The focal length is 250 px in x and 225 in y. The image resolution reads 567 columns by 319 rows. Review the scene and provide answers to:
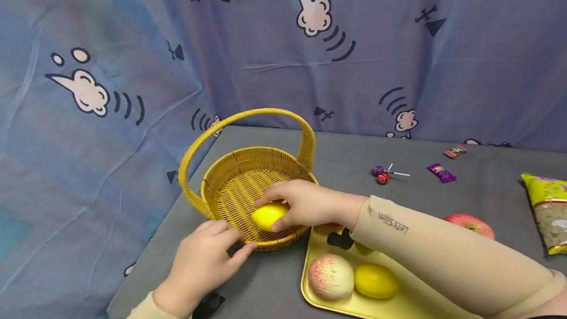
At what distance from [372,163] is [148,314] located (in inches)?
22.37

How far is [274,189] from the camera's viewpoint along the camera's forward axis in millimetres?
404

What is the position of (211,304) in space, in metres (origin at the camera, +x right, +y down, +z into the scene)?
(-0.123, 0.274, 0.407)

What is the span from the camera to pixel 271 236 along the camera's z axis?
507mm

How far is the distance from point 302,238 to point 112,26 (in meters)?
0.525

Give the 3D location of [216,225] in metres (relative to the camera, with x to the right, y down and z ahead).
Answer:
(-0.106, 0.116, 0.385)

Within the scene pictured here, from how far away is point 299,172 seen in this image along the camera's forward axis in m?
0.557

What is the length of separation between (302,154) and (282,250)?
0.723ft

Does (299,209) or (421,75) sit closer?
(299,209)

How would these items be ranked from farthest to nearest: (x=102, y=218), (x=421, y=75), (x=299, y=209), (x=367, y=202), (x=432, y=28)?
(x=421, y=75) > (x=432, y=28) > (x=102, y=218) > (x=299, y=209) > (x=367, y=202)

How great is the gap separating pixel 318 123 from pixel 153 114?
1.372 ft

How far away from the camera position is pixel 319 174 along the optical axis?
63.1 centimetres

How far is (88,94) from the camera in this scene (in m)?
0.389

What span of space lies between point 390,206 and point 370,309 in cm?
20.6

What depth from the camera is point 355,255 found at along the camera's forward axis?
44.9cm

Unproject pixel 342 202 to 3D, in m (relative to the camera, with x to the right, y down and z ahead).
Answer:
(0.084, 0.068, 0.351)

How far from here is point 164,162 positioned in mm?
564

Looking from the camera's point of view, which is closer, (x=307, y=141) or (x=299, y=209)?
(x=299, y=209)

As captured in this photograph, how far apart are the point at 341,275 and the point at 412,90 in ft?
1.591

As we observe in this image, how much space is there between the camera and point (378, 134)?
2.288 ft

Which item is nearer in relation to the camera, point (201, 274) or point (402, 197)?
point (201, 274)

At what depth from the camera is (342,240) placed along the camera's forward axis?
1.287 ft

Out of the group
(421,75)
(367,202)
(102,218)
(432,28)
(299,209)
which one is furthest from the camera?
(421,75)
